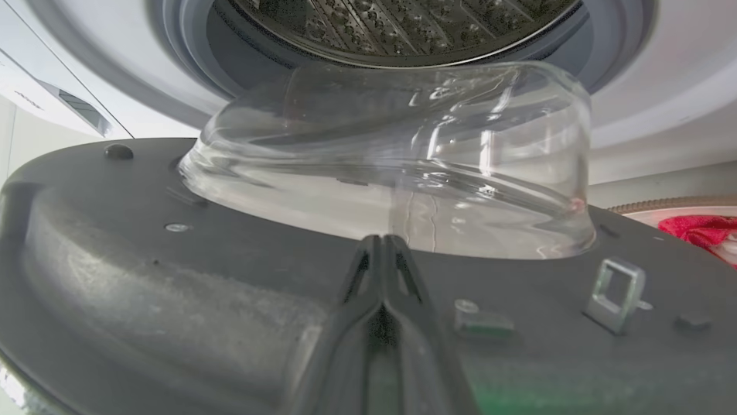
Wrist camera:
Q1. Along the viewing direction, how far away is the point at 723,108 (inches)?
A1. 10.6

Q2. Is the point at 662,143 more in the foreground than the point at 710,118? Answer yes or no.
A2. No.

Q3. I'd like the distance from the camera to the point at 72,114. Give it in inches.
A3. 14.0

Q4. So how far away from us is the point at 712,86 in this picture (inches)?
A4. 9.6

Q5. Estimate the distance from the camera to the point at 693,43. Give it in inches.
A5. 8.3

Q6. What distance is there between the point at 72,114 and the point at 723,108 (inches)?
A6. 21.2

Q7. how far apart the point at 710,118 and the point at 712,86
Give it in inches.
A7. 2.3

